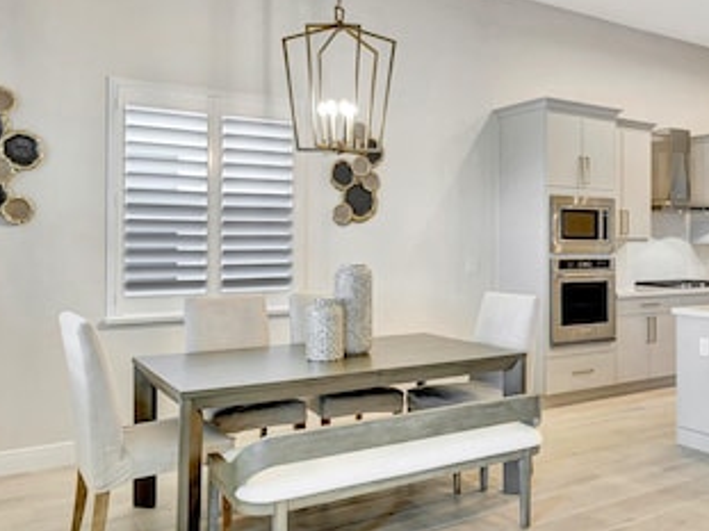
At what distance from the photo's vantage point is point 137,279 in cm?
433

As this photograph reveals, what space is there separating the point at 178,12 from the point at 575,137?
296 centimetres

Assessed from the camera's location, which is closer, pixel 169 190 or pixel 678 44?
pixel 169 190

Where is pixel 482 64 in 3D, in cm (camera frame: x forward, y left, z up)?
(552, -101, 157)

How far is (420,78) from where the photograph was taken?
5226mm

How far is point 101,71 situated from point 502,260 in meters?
3.12

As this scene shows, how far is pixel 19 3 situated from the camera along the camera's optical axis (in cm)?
400

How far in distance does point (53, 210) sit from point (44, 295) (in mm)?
458

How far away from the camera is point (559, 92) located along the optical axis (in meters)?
5.93

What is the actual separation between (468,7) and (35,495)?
4.26m

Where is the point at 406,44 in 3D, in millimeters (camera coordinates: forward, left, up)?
(5170, -390, 1608)

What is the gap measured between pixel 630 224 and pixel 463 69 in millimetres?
1936

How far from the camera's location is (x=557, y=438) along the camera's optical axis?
454cm

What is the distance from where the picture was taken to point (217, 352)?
11.8 ft

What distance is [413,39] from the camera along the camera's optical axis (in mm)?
5194

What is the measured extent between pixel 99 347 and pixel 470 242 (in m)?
3.37

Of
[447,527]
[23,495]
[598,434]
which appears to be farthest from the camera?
[598,434]

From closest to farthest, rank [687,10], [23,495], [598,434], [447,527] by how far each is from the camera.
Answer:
[447,527]
[23,495]
[598,434]
[687,10]

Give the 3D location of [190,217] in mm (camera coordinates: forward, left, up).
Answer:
(4442, 960, 294)

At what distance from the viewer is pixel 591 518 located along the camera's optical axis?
128 inches

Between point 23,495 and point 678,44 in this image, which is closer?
point 23,495

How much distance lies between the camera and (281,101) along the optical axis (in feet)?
15.4

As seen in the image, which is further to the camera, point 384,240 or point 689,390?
point 384,240
